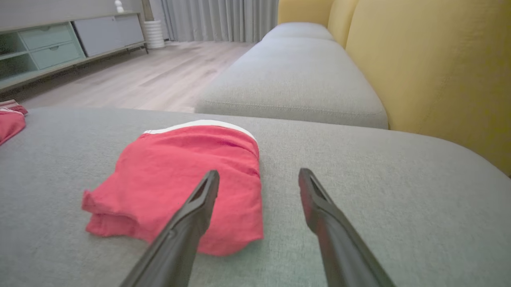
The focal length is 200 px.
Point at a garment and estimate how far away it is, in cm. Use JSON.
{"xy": [165, 162], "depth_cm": 19.7}
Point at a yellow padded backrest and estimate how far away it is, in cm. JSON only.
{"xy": [428, 47], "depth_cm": 42.4}
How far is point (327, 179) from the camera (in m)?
0.246
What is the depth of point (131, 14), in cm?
227.5
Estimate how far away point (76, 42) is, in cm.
174.9
